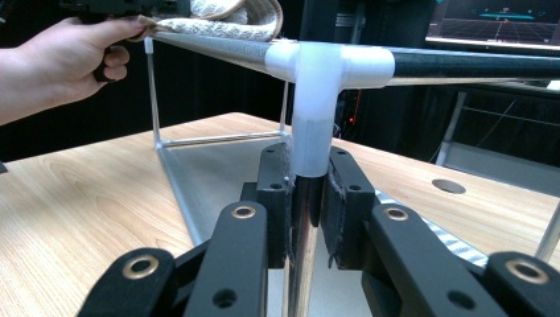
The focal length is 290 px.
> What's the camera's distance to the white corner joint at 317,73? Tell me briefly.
The white corner joint at 317,73 has a depth from the camera of 0.073 meters.
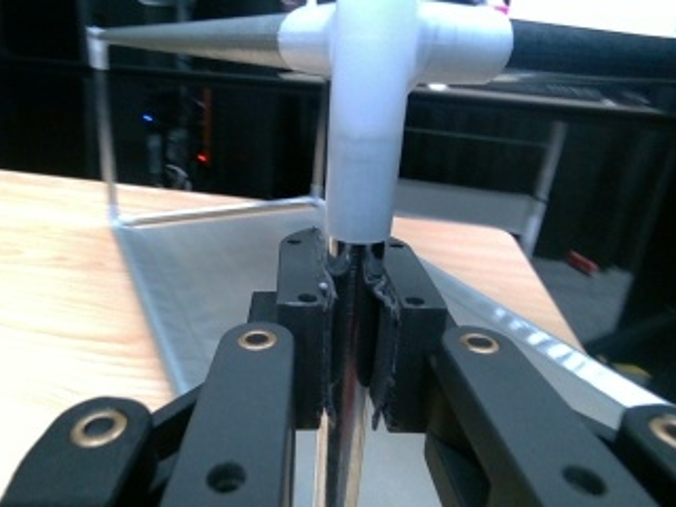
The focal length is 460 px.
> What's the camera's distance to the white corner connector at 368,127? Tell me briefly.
The white corner connector at 368,127 has a depth from the camera of 0.079 meters.
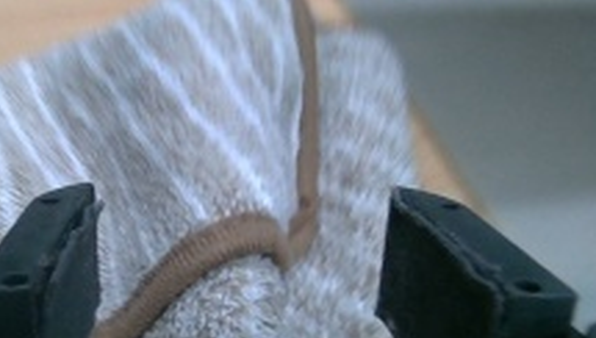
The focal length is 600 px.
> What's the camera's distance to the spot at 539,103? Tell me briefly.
The spot at 539,103 has a depth from the camera of 0.269 meters.
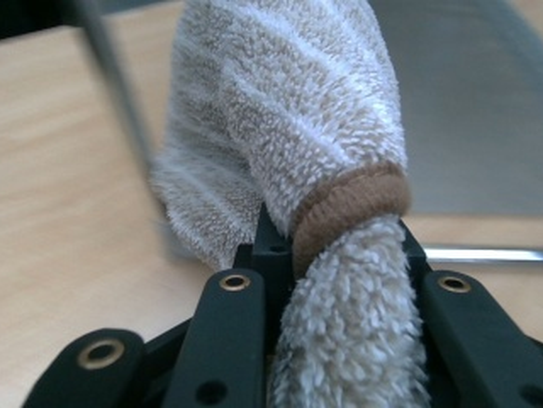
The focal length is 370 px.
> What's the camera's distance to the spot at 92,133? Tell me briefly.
The spot at 92,133 has a depth from the camera of 0.261 meters.
